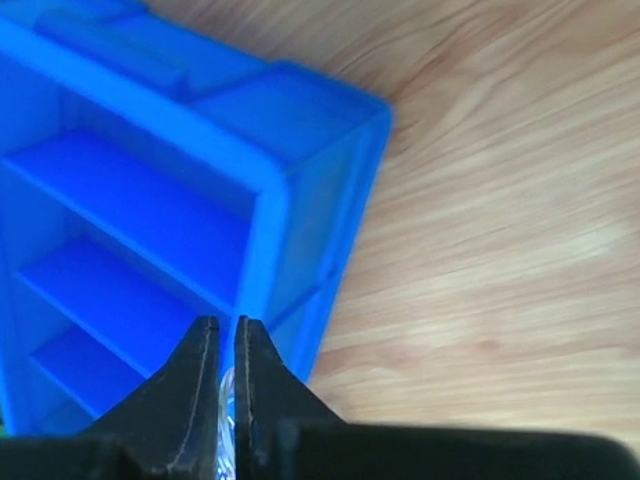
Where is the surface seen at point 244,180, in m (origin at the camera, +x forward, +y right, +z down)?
(0.181, -0.023, -0.018)

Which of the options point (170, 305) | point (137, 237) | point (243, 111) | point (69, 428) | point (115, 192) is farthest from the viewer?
point (69, 428)

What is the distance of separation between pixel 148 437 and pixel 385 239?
20.4 cm

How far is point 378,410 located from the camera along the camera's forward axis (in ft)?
1.045

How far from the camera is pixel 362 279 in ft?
0.937

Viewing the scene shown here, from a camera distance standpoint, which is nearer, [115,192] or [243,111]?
[243,111]

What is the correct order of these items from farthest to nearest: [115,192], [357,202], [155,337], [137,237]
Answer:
[155,337] → [115,192] → [137,237] → [357,202]

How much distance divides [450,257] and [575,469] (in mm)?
224

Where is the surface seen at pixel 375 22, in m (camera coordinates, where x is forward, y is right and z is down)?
(0.230, 0.020, -0.081)

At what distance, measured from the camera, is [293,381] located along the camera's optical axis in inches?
3.89

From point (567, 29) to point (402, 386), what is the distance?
175 mm

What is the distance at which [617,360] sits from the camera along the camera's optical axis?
239 millimetres

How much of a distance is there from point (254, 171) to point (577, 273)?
0.129 metres

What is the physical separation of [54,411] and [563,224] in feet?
1.315

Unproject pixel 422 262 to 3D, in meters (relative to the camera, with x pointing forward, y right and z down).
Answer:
(0.265, 0.043, 0.010)

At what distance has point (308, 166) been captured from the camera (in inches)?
7.48

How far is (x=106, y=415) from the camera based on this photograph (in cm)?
8.0

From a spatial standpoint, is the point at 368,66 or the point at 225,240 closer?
the point at 368,66

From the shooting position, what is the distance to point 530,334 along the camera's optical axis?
0.253 meters

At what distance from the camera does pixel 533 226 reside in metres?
0.233

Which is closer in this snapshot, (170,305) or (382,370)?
(382,370)

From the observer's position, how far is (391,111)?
237 millimetres

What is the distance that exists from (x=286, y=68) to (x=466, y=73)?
0.071 metres
